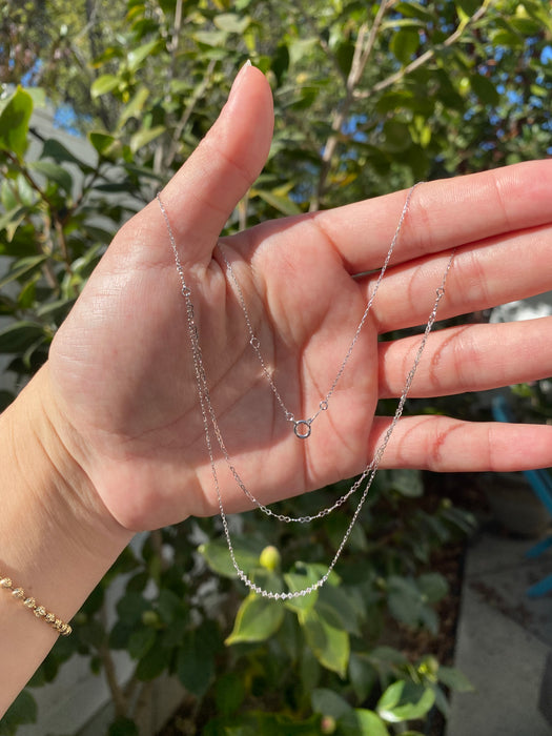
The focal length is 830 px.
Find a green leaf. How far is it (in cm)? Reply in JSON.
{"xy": [326, 641], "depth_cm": 45.4}
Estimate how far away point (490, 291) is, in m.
0.404
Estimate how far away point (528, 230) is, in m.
0.388
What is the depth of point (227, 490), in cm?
42.6
